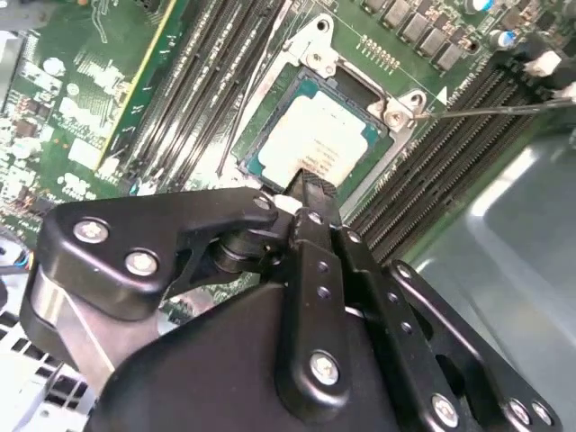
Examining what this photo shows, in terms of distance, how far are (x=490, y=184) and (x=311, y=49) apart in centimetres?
11.9

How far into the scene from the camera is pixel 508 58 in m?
0.156

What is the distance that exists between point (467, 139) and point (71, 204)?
0.177 m

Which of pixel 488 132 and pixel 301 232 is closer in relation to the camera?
pixel 301 232

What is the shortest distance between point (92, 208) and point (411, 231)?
17.0 cm

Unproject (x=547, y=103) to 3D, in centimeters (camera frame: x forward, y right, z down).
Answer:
(16.4, 12.1, -5.1)

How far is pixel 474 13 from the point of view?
15.5 cm

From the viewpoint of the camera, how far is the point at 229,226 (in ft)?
0.334

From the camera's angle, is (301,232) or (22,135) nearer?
(301,232)

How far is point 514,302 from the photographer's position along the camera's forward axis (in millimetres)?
147

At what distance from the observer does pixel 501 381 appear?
91 millimetres

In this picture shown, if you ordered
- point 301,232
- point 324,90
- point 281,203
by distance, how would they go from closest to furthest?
1. point 301,232
2. point 281,203
3. point 324,90

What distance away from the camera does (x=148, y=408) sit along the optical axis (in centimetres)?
5.1

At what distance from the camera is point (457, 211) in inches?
7.82

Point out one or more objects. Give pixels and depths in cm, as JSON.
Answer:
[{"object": "cpu", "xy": [324, 135], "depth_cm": 17.1}]

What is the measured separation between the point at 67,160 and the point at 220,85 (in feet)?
0.301

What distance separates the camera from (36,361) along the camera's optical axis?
228mm

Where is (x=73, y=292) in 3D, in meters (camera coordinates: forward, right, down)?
(0.068, -0.041, 0.015)
